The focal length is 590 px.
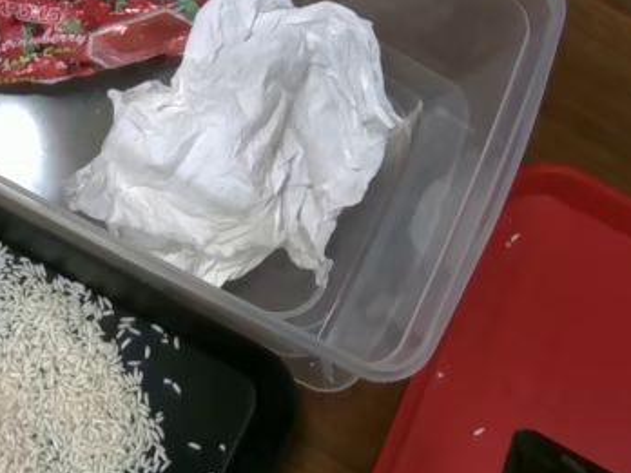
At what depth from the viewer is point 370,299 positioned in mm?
309

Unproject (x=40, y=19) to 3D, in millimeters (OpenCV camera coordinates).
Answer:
(-141, -113, 287)

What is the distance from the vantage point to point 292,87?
0.297 meters

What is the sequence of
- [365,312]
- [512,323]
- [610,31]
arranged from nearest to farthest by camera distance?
[365,312] → [512,323] → [610,31]

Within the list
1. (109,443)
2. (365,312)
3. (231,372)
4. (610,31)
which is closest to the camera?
(109,443)

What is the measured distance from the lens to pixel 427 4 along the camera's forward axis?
0.297 meters

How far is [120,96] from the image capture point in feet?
0.902

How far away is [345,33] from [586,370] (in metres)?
0.221

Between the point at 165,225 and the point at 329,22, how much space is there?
13.5 centimetres

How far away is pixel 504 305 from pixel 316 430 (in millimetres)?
124

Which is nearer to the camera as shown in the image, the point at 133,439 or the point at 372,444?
the point at 133,439

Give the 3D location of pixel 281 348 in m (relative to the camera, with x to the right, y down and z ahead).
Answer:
(-0.017, 0.056, 0.291)

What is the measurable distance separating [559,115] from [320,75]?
6.23 inches

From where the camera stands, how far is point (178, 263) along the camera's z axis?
10.69 inches

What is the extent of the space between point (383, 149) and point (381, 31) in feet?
0.225

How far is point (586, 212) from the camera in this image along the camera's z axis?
36.3 cm

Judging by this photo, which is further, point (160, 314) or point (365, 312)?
point (365, 312)

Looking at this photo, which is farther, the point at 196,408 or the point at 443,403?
the point at 443,403

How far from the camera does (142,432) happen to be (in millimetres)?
266

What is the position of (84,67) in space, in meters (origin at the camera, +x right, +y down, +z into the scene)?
(-0.118, -0.086, 0.288)

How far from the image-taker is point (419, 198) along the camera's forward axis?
32.9 centimetres

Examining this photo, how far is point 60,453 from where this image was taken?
252mm

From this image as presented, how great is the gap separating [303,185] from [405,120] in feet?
0.277
